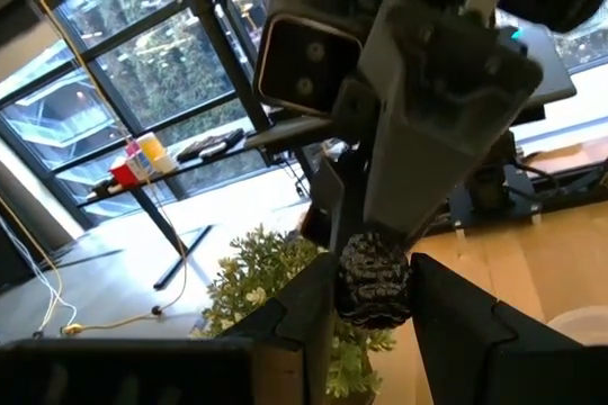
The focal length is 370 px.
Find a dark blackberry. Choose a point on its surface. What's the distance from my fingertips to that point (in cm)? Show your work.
Where the fingertips would meet: at (374, 270), depth: about 11.0 cm
Dark blackberry: at (372, 279), depth: about 9.8 cm
Forward = object depth - fingertip depth = 9.8 - 11.0 = -1.2 cm
Right of the fingertips: about -0.2 cm
Down from the fingertips: about 0.1 cm
Total distance = sqrt(forward^2 + right^2 + down^2) = sqrt((-1.2)^2 + (-0.2)^2 + 0.1^2) = 1.2 cm
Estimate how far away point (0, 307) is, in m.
3.53
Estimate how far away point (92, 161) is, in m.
3.96
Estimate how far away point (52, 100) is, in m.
3.66
